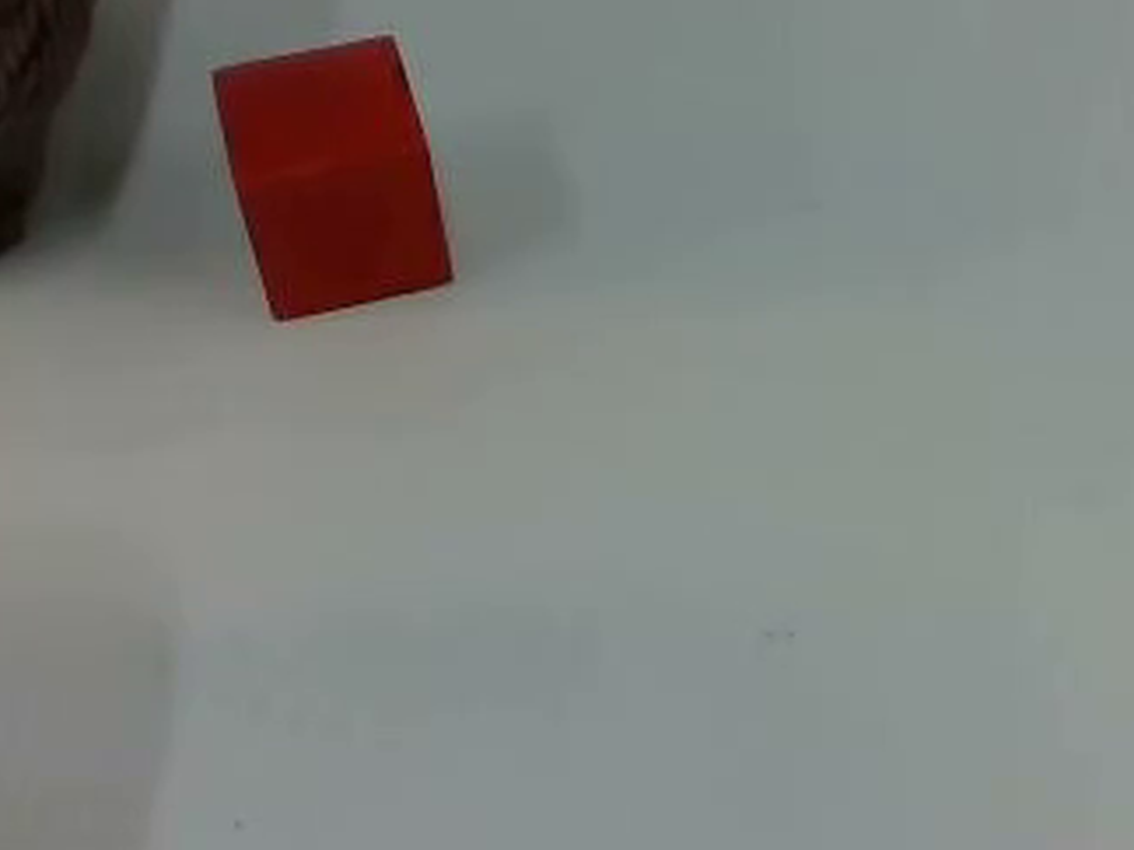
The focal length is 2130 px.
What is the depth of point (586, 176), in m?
0.601
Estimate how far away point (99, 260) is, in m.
0.588
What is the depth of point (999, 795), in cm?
45.9
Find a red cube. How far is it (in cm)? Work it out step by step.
Location: (327, 176)
Endpoints: (304, 54), (363, 303)
Apparent span = sqrt((363 - 304)^2 + (303 - 54)^2) = 256 px
True span ≈ 6.6 cm
Distance from the camera = focal length * true span / apparent span = 2130 * 6.6 / 256 = 54.9 cm
